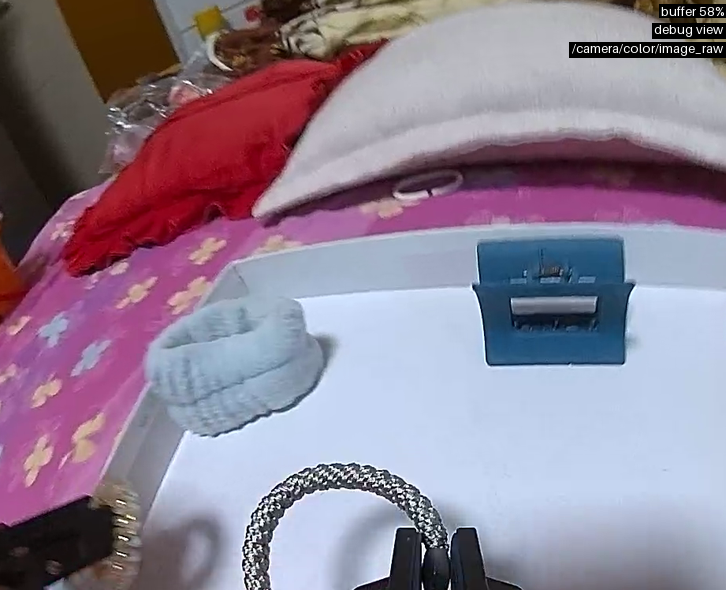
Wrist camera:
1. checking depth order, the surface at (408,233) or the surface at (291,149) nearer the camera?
surface at (408,233)
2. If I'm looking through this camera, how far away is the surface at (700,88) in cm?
25.4
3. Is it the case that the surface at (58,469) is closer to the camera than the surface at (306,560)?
Nope.
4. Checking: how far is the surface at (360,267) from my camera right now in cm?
27.7
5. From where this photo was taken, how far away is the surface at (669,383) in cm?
17.5
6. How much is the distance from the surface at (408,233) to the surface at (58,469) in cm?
26.7
